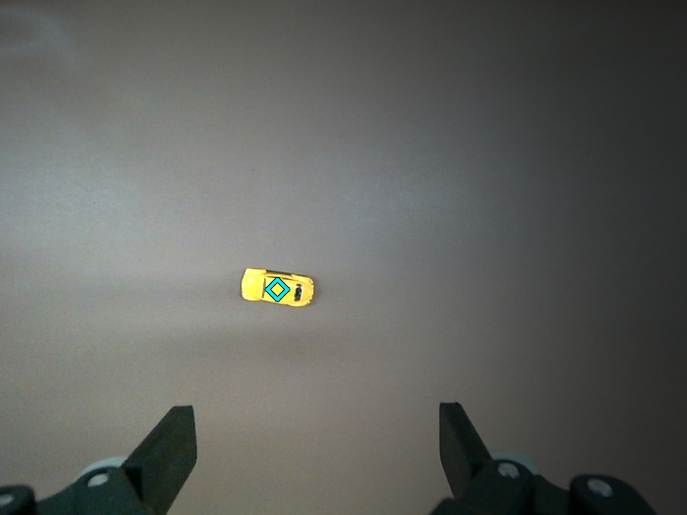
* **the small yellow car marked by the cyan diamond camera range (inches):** 23.0
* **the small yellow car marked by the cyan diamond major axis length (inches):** 4.0
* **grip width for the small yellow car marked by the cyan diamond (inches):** 1.7
